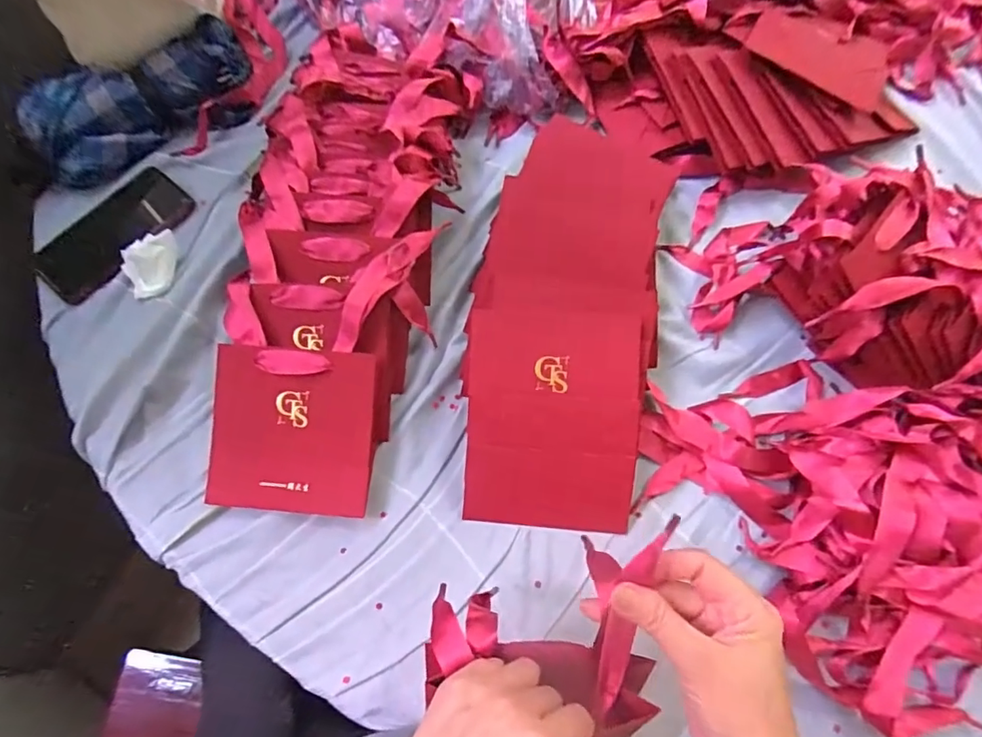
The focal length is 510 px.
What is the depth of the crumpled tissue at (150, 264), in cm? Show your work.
Endpoints: (149, 234), (149, 298)
Actual size ≈ 6.4 cm
Apparent size = 298 − 234 = 64 px
Depth = focal length × actual size ÷ apparent size = 510 × 6.4 ÷ 64 = 51.0 cm
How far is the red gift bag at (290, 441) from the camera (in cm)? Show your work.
Endpoints: (334, 352), (334, 517)
Actual size ≈ 14.1 cm
Apparent size = 517 − 352 = 165 px
Depth = focal length × actual size ÷ apparent size = 510 × 14.1 ÷ 165 = 43.6 cm
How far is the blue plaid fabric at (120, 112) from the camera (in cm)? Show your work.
Endpoints: (29, 150), (250, 61)
Actual size ≈ 25.6 cm
Apparent size = √((250 − 29)² + (150 − 61)²) = 238 px
Depth = focal length × actual size ÷ apparent size = 510 × 25.6 ÷ 238 = 54.9 cm
